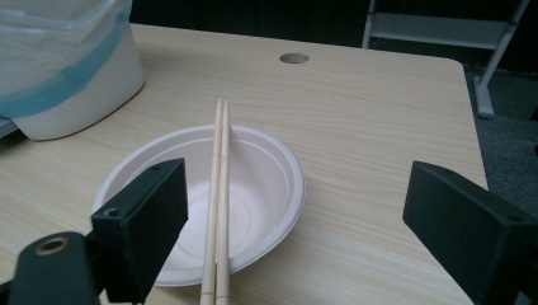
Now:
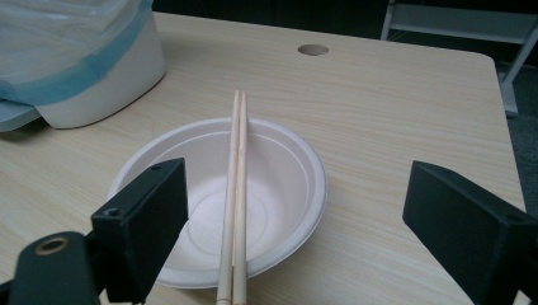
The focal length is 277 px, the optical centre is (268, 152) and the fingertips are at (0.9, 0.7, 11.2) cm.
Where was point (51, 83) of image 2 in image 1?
[28, 95]
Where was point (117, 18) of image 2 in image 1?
[94, 31]
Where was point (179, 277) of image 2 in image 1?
[165, 276]
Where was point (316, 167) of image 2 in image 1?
[295, 169]
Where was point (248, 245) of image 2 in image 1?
[230, 244]
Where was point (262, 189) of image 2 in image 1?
[245, 193]
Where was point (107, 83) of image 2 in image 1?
[85, 94]
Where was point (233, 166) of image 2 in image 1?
[216, 171]
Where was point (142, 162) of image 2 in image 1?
[128, 170]
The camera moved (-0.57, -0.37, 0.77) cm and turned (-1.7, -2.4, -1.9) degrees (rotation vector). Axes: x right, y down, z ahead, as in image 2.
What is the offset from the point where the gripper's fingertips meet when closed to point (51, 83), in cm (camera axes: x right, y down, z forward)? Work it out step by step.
Same point in image 1: (28, 95)
Lens distortion: small
Without the rotation = (28, 95) rotated by (1.7, 2.4, 1.9) degrees = (48, 81)
Parallax in x = 48 - 51 = -3 px, too small to triangulate
Estimated depth: about 24.5 cm
Right of the camera: about -19.4 cm
Down from the camera: about -6.2 cm
From the fingertips = (right, down, depth) - fingertips = (-19.4, -6.2, 24.5) - (0.9, 0.7, 11.2) = (-20.3, -6.9, 13.3) cm
Between the fingers? no
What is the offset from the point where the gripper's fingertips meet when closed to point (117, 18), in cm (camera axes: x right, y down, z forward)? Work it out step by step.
Same point in image 1: (94, 31)
Lens distortion: small
Without the rotation = (94, 31) rotated by (1.7, 2.4, 1.9) degrees = (112, 19)
Parallax in x = 112 - 117 = -5 px, too small to triangulate
Estimated depth: about 23.4 cm
Right of the camera: about -12.9 cm
Down from the camera: about -11.4 cm
From the fingertips = (right, down, depth) - fingertips = (-12.9, -11.4, 23.4) - (0.9, 0.7, 11.2) = (-13.8, -12.1, 12.2) cm
Between the fingers? no
